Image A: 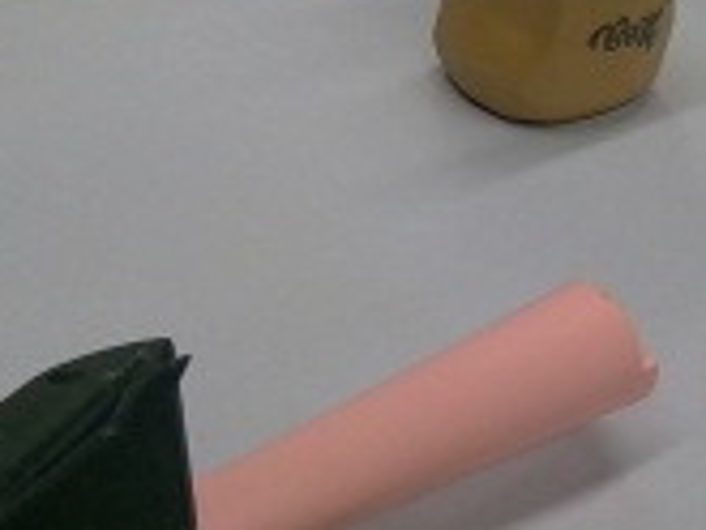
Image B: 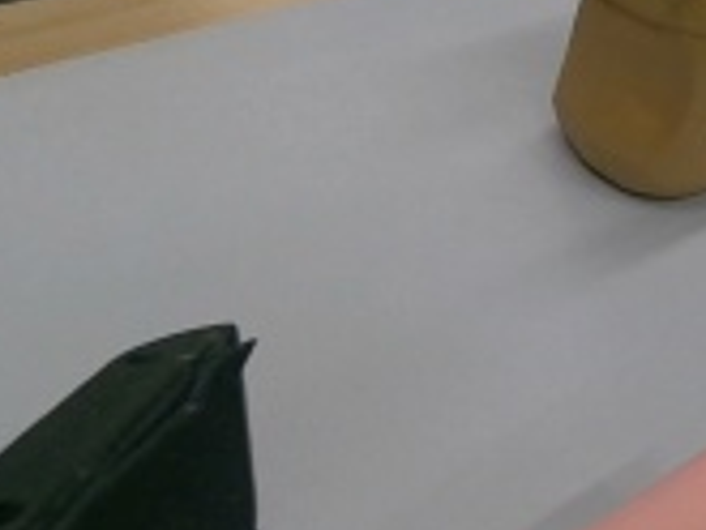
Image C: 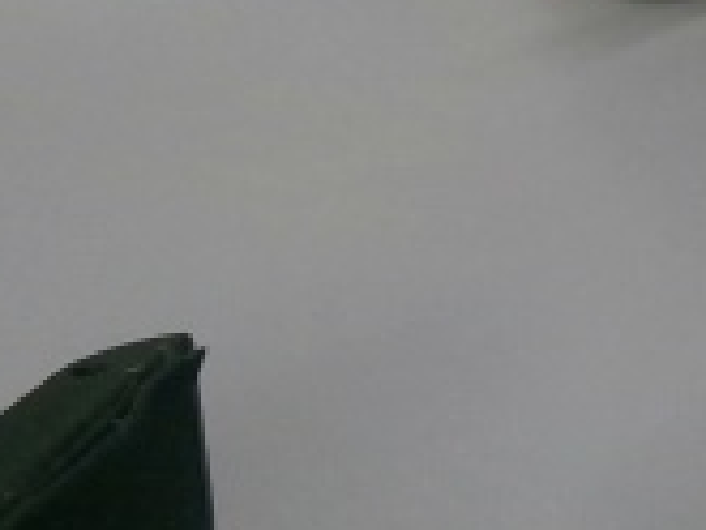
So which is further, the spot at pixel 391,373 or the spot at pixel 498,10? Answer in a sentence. Measured from the camera, the farther of the spot at pixel 391,373 and the spot at pixel 498,10 is the spot at pixel 498,10.
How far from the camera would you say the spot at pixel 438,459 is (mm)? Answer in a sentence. In camera coordinates, the spot at pixel 438,459 has a depth of 172 mm.
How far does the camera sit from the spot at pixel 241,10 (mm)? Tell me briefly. The spot at pixel 241,10 sits 298 mm from the camera.
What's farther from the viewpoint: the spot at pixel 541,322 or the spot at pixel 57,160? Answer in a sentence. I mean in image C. Out of the spot at pixel 541,322 and the spot at pixel 57,160, the one further from the camera is the spot at pixel 57,160.
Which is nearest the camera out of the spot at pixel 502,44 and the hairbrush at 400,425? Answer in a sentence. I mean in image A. Between the spot at pixel 502,44 and the hairbrush at 400,425, the one that comes first in depth is the hairbrush at 400,425.
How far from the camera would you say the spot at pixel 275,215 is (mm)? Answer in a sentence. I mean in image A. The depth at the spot at pixel 275,215 is 275 mm.
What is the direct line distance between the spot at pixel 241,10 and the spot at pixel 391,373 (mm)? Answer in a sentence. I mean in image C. The real-world distance between the spot at pixel 241,10 and the spot at pixel 391,373 is approximately 154 mm.
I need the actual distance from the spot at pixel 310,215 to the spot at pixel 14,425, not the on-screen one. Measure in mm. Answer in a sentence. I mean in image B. Between the spot at pixel 310,215 and the spot at pixel 14,425, the distance is 104 mm.
